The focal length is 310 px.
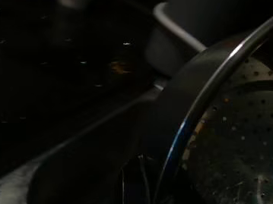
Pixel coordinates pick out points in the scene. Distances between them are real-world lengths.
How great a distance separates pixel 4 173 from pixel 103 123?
0.534ft

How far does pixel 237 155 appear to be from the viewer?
0.517 ft

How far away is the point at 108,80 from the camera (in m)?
0.428

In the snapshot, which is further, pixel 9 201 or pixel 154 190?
pixel 9 201

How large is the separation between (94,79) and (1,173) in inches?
7.60

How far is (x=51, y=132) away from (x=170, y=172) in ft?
0.832

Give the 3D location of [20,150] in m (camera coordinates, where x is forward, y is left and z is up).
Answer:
(0.275, 0.106, -0.045)

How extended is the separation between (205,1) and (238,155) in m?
0.352

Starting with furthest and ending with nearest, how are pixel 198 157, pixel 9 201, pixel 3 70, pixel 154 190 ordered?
pixel 3 70, pixel 9 201, pixel 198 157, pixel 154 190

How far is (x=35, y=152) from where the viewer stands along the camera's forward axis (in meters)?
0.290

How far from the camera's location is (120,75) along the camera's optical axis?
0.454 meters

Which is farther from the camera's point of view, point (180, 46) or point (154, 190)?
point (180, 46)

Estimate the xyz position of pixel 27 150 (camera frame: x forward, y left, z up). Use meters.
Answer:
(0.282, 0.102, -0.046)

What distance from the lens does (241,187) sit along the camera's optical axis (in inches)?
6.29

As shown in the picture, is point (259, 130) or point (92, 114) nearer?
point (259, 130)

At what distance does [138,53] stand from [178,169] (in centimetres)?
47.9

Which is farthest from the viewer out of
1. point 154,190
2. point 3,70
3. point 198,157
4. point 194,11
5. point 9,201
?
point 194,11

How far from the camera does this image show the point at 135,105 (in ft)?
1.537

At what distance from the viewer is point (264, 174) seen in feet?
0.538

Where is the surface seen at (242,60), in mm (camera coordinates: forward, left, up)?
(75, -25, 10)

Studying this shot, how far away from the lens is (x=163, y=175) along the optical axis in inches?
3.08

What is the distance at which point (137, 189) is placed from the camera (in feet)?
0.260

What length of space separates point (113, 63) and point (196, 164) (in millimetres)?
346
